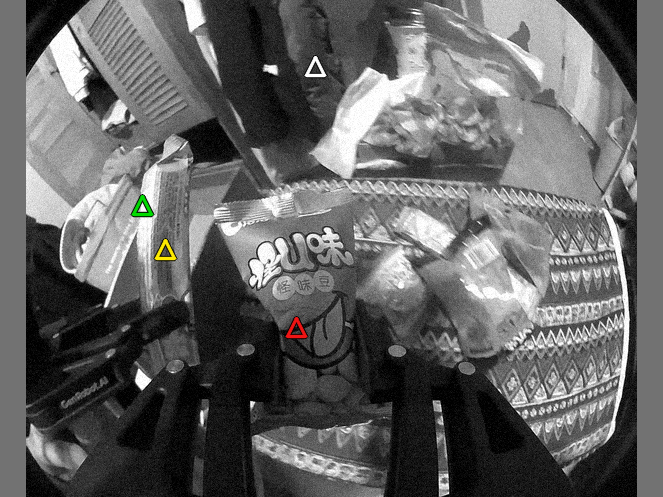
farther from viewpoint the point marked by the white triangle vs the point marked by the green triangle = point marked by the white triangle
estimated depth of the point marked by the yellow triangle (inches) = 5.1
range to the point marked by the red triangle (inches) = 3.6
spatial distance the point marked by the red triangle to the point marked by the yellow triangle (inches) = 4.1
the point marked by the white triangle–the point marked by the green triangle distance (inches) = 16.8
